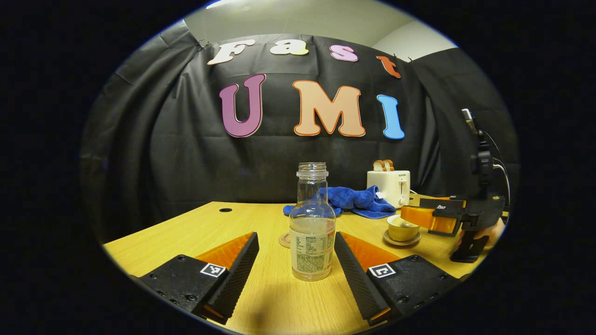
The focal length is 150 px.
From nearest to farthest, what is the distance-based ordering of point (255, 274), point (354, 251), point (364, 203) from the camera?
point (354, 251)
point (255, 274)
point (364, 203)

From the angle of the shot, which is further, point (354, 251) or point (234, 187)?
point (234, 187)

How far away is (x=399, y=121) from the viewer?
25.17 inches

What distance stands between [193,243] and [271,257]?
190mm

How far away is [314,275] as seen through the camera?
15.9 centimetres

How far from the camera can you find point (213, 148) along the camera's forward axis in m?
0.597

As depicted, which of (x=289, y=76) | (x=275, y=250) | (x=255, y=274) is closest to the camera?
(x=255, y=274)

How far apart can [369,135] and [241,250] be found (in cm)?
71.3

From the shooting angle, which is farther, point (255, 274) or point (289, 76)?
point (289, 76)

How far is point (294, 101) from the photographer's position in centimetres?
59.7

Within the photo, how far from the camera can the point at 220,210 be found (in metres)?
0.516

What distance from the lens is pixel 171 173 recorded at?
577mm

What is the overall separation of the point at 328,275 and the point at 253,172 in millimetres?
531

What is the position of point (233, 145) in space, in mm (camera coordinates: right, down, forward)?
(-285, -127, 602)

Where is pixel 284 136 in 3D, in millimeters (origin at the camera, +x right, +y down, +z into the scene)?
(-58, -164, 609)

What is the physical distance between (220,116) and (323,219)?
680 millimetres

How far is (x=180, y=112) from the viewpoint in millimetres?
558

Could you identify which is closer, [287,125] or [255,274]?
[255,274]

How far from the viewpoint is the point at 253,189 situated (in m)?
0.624

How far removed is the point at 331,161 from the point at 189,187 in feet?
2.302

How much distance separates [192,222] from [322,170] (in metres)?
0.450

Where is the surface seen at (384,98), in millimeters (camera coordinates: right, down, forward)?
(473, -447, 625)

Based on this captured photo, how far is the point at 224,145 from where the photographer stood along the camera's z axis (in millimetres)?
600
